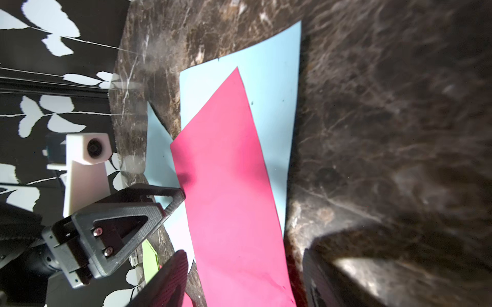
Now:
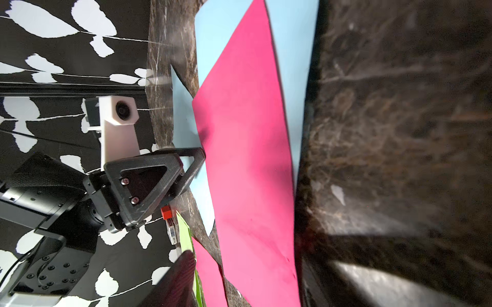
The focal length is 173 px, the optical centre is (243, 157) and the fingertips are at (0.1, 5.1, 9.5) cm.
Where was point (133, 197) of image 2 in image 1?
[107, 248]
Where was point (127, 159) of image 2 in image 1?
[101, 206]
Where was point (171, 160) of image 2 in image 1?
[153, 210]
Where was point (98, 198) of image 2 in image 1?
[63, 252]
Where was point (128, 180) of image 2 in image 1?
[101, 230]
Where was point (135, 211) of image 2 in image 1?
[108, 263]
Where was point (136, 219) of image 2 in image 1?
[108, 271]
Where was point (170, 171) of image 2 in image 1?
[152, 221]
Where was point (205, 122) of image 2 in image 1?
[185, 166]
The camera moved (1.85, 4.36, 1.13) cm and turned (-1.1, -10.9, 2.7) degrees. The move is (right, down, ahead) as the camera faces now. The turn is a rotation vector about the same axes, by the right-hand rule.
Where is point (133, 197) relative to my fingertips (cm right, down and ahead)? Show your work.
In image 1: (107, 248)
Lens distortion: small, but non-square pixels can throw off triangulation
Depth ≈ 16.7 cm
Right of the camera ≈ -10.6 cm
Down from the camera ≈ 3.6 cm
Offset = (right, down, depth) - fingertips = (-10.6, 3.6, 16.7) - (0.1, 5.1, 9.5) = (-10.7, -1.5, 7.2) cm
If I closed now, would that point be between the fingertips? no
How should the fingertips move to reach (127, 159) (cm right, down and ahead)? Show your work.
In image 1: (101, 206)
Lens distortion: small
With the camera's turn undone = (101, 206) rotated by (1.1, 10.9, -2.7) degrees = (152, 202)
Shift in y = 202 - 159 = 43 px
Pixels from centre = 202 - 157 = 45 px
Depth = (focal length * move down - pixels from centre * move ahead) / shift = (173 * 4.36 - 45 * 1.13) / 43 = (754.28 - 50.85) / 43 = 703.43 / 43 = 16.4 cm
Right of the camera = (x - centre x) * depth / focal length = (127 - 243) * 16.4 / 173 = -11.0 cm
Down from the camera = (y - centre y) * depth / focal length = (159 - 157) * 16.4 / 173 = 0.2 cm
Offset = (right, down, depth) - fingertips = (-11.0, 0.2, 16.4) - (0.1, 5.1, 9.5) = (-11.1, -4.9, 6.9) cm
If I closed now, would that point be between the fingertips? no
